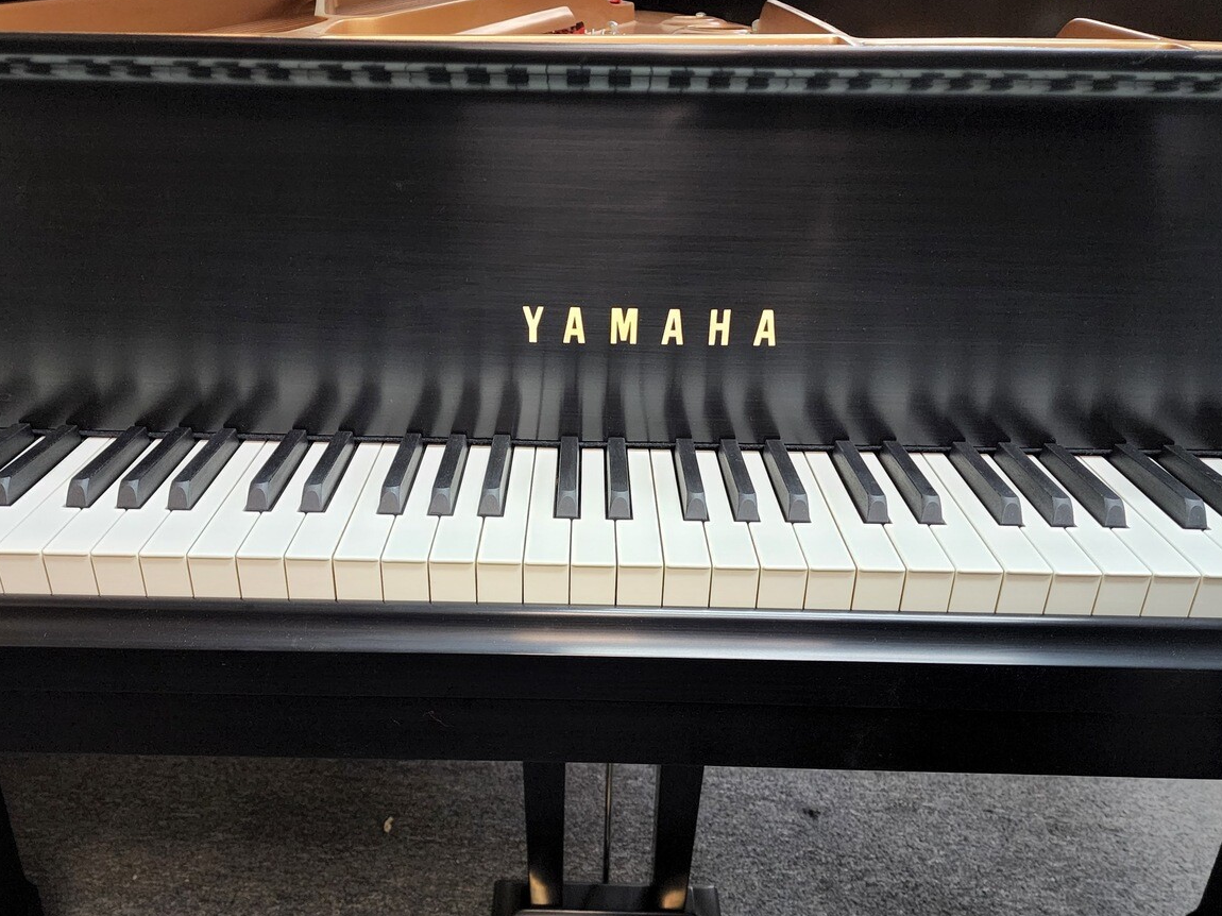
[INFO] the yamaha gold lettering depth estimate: 70.1cm.
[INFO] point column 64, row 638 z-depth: 63.3cm.
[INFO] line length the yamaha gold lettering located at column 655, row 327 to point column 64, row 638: 36.1cm.
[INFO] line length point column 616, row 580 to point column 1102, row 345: 31.7cm.
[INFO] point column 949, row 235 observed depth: 67.6cm.
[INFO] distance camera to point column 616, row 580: 62.1cm.
